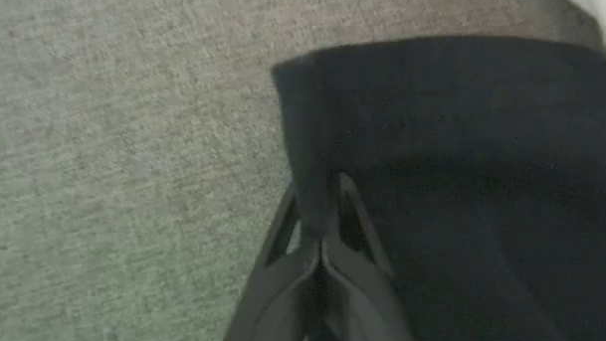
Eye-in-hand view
Pixel (x=518, y=129) is at a depth of 0.111 m.
Pixel (x=393, y=163) and pixel (x=146, y=250) sit about 0.059 m from each other.
The range from the camera to pixel (x=146, y=250) is 0.117 m.
From where the picture was taken, pixel (x=25, y=164) is about 0.124 m away.
